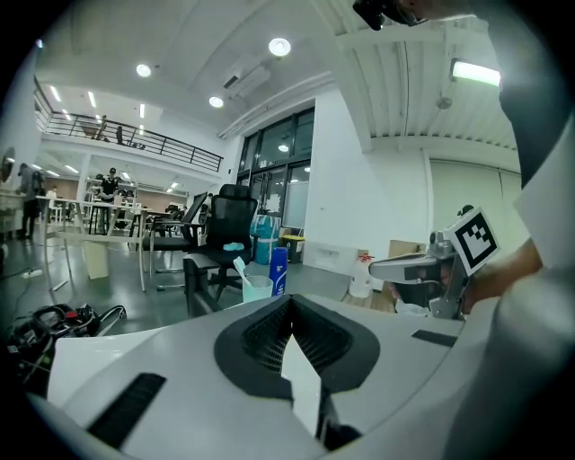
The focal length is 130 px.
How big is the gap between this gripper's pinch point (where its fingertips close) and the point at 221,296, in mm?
1336

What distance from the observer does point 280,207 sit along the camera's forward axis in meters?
3.716

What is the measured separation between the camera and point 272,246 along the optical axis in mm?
2438

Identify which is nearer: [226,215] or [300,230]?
[226,215]

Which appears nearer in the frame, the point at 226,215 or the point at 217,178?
the point at 226,215

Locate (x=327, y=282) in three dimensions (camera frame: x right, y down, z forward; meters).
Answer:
(0.575, 0.788, 1.881)

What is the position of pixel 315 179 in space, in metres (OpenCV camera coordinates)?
(0.601, -1.097, 2.843)

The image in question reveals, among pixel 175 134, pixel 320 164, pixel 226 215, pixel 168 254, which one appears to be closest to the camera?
pixel 226 215

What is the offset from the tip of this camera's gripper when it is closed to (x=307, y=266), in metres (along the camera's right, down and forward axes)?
(0.372, 0.680, 2.486)

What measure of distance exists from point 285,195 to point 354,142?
2143mm

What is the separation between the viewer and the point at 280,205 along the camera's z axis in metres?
3.726

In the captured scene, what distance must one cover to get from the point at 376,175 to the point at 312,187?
132.8cm

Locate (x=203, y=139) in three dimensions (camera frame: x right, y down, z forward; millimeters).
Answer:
(-3500, -3700, 4463)

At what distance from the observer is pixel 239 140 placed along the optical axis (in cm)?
477.1

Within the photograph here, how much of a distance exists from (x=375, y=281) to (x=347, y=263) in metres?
0.587

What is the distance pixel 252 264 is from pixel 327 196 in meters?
1.955

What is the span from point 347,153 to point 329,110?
4.640 ft

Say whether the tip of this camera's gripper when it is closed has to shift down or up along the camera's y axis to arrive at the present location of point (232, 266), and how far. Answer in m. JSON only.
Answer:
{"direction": "down", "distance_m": 0.225}

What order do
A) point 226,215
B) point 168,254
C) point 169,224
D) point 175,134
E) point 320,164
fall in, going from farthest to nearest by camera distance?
point 175,134 > point 320,164 > point 168,254 > point 226,215 > point 169,224

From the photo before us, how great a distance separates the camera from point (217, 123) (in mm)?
4491

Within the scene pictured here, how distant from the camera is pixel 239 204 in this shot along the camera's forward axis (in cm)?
143.3

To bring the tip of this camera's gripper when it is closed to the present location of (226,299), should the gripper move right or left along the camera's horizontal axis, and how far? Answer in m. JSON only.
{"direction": "left", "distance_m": 0.570}

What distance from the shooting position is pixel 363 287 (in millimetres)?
1523

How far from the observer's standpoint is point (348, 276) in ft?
7.255

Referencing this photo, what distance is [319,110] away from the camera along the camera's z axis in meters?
2.832

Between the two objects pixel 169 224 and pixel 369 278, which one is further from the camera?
pixel 369 278

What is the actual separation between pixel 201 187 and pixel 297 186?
15.261 ft
